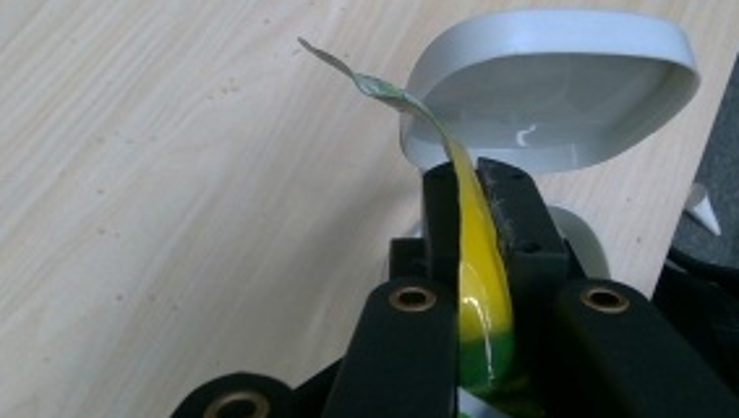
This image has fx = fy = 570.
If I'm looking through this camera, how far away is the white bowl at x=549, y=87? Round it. 0.15 m.
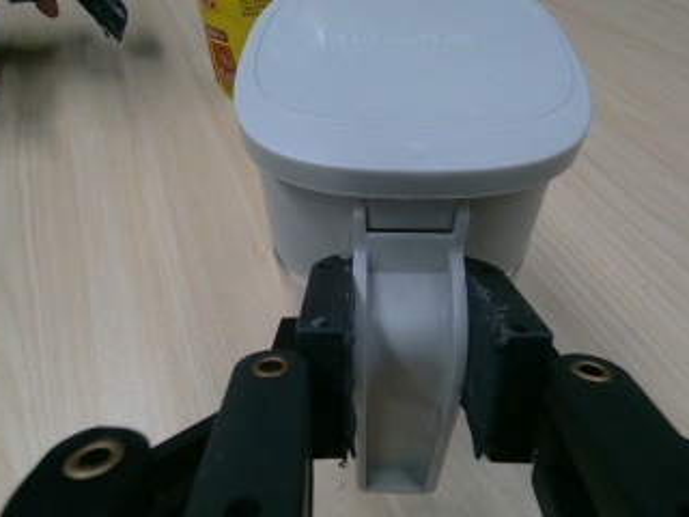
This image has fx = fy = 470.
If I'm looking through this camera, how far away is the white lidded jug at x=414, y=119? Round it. 0.09 m.
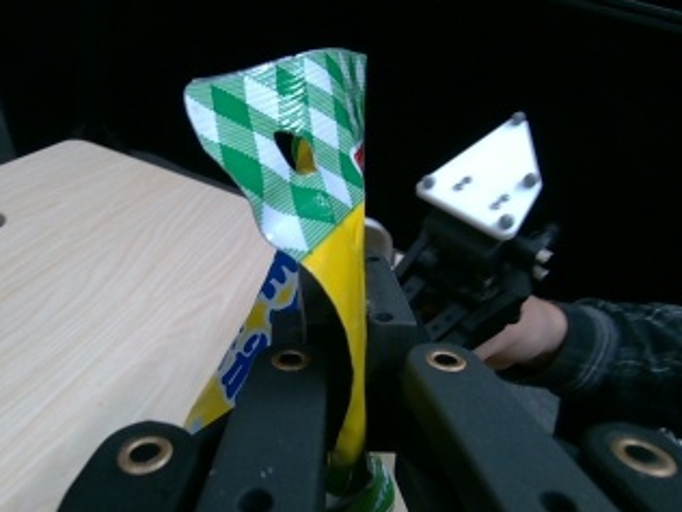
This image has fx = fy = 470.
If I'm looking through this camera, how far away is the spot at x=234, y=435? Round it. 0.06 m.
